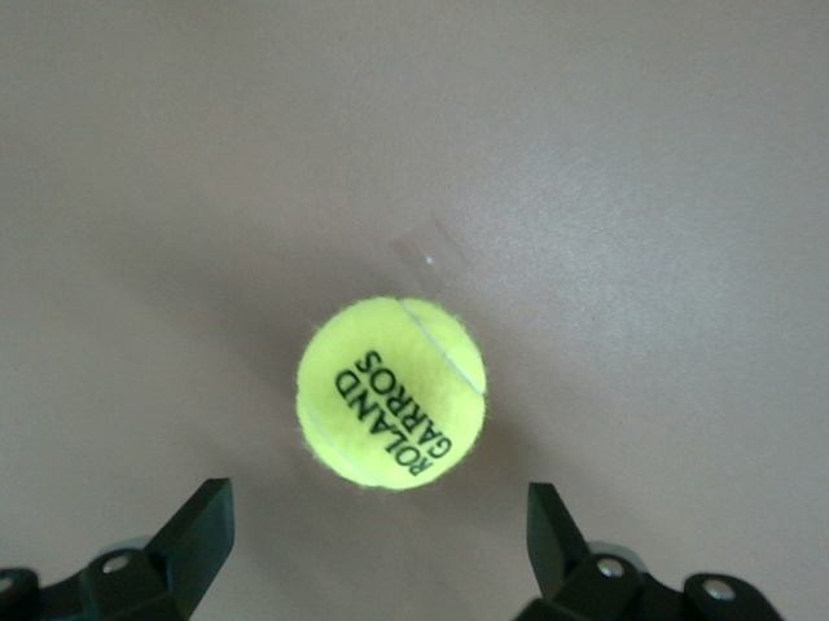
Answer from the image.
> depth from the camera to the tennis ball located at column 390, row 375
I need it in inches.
The camera is 6.1 inches from the tennis ball located at column 390, row 375.
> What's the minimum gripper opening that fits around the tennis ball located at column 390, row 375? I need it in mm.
Approximately 61 millimeters.
